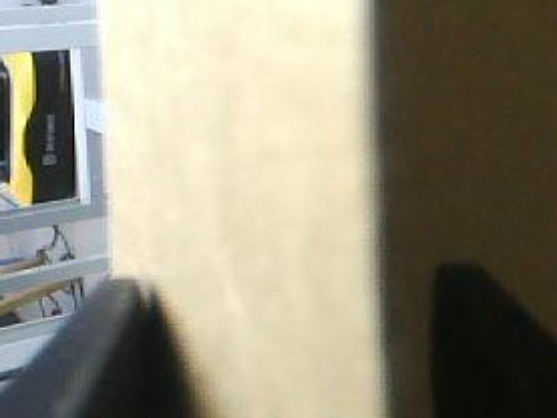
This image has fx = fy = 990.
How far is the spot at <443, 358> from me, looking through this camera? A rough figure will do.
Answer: The spot at <443, 358> sits about 4 in away.
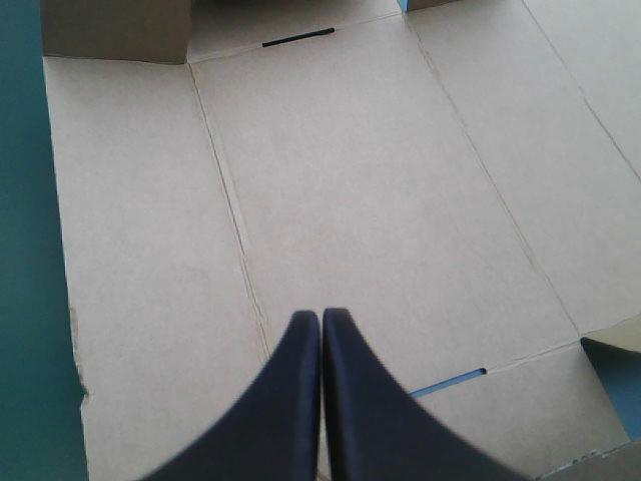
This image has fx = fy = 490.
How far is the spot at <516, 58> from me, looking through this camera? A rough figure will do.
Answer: The spot at <516, 58> sits about 16 in away.
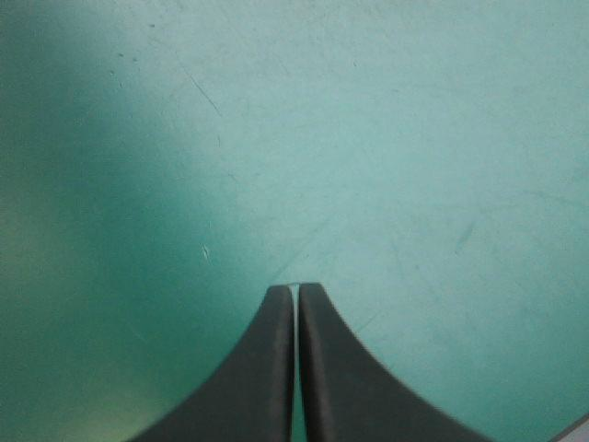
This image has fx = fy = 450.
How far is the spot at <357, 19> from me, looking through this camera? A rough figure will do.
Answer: The spot at <357, 19> sits about 12 in away.
